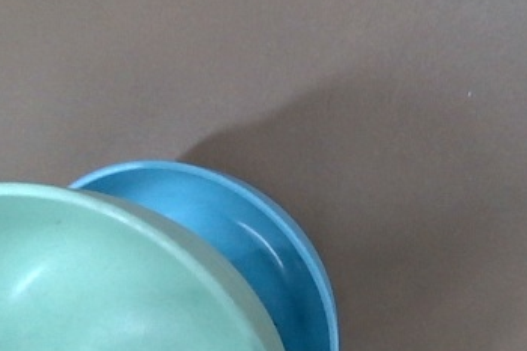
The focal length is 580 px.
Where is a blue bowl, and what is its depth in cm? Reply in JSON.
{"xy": [265, 244], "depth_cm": 23.6}
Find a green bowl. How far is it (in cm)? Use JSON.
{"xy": [48, 335], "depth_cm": 19.0}
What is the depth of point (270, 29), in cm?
23.9
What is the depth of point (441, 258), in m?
0.245
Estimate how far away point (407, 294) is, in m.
0.249
